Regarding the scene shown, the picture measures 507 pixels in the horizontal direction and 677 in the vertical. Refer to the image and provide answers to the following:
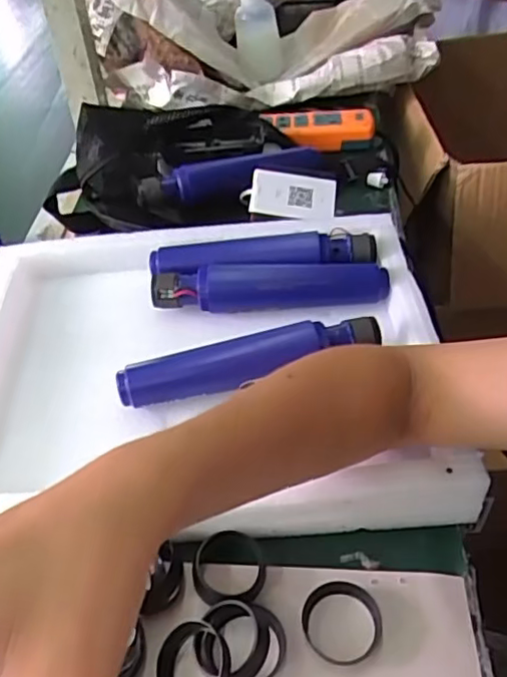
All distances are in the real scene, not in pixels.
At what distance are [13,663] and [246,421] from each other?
0.434ft

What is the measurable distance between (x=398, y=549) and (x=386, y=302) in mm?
205

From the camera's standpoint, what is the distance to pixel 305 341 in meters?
0.445

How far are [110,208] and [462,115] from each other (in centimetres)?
57.6

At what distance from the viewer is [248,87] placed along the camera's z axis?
2.778 ft

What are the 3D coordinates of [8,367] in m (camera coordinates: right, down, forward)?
(-0.188, 0.022, 0.470)

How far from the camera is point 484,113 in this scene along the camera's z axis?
950 mm

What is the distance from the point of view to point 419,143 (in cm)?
77.2

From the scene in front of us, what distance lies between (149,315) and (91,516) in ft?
1.123

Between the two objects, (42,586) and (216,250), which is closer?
(42,586)

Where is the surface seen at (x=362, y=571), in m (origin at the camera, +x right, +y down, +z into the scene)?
(0.065, 0.140, 0.369)

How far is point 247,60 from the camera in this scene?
0.937 m

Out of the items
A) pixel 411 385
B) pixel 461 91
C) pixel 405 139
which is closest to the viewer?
pixel 411 385

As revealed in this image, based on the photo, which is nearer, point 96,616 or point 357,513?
point 96,616

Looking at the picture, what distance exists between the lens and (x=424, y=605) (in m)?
0.353

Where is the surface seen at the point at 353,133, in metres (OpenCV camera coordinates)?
(0.116, -0.237, 0.732)

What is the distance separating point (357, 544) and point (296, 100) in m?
0.631

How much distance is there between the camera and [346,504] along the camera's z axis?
0.364 meters

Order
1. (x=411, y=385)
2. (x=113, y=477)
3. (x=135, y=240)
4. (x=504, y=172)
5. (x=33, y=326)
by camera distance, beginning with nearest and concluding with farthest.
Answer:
1. (x=113, y=477)
2. (x=411, y=385)
3. (x=33, y=326)
4. (x=135, y=240)
5. (x=504, y=172)

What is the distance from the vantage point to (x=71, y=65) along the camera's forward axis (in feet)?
2.532

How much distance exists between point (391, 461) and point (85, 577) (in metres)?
0.247

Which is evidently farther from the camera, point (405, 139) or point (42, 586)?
point (405, 139)

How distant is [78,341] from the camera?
1.641ft
